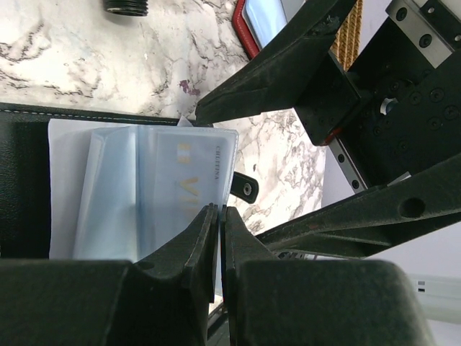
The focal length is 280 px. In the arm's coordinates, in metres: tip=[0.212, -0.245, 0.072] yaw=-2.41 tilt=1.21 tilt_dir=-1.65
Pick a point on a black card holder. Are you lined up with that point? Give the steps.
Black card holder: at (24, 148)
Going straight down, the gripper lands at: (220, 212)
Gap right in the image: about -0.061 m
Gap up in the image: about 0.036 m
Image right, in the arm's axes = (cos(yaw), sin(yaw)) = (cos(-2.41), sin(-2.41)) = (-0.744, -0.668)
Image up, in the arm's axes = (-sin(yaw), cos(yaw)) = (0.668, -0.744)
Move = gap right * image right + gap up * image up = -0.061 * (-0.744, -0.668) + 0.036 * (0.668, -0.744) = (0.069, 0.014) m
New position = tip + move = (0.212, -0.245) + (0.069, 0.014) = (0.281, -0.231) m
Length of the move = sqrt(0.069^2 + 0.014^2) = 0.070 m
Lined up (within 0.02 m)? 0.070 >= 0.02, so no
